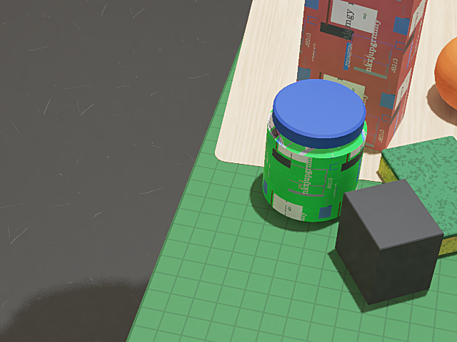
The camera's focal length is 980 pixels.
Query: is the spot at pixel (196, 245) further away than 2 metres from cam
(1) No
(2) Yes
Result: 1
Query: distance from camera to the jar @ (313, 149)?
(1) 0.78 metres
(2) 1.42 metres
(3) 2.57 metres
Result: 1
Query: Give the 3D distance separating the sponge @ (428, 179) and the box @ (388, 241).
(1) 0.13 metres
(2) 0.06 metres
Result: 1
